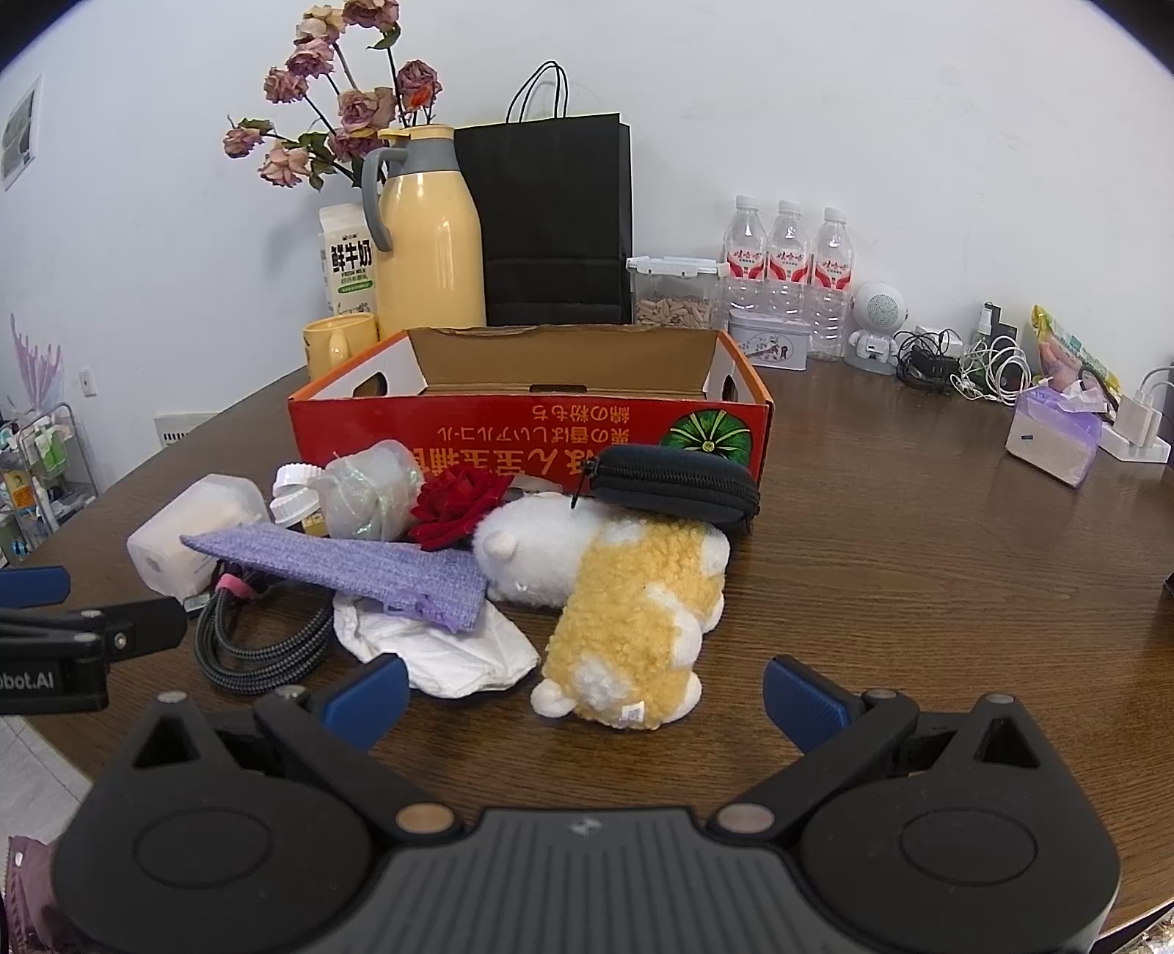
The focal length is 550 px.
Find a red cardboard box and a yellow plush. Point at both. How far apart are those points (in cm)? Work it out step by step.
Red cardboard box: at (536, 402), depth ≈ 32.6 cm
Yellow plush: at (625, 643), depth ≈ 18.2 cm
Gap across the image ≈ 12.4 cm
Depth gap = 32.6 - 18.2 = 14.4 cm
Distance = √(gap across the image² + depth gap²) = √(12.4² + 14.4²) = 19.0 cm
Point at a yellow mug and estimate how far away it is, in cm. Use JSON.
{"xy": [336, 339], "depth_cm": 54.8}
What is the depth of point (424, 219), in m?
0.533
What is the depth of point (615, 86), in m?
0.600
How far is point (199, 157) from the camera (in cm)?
71.8
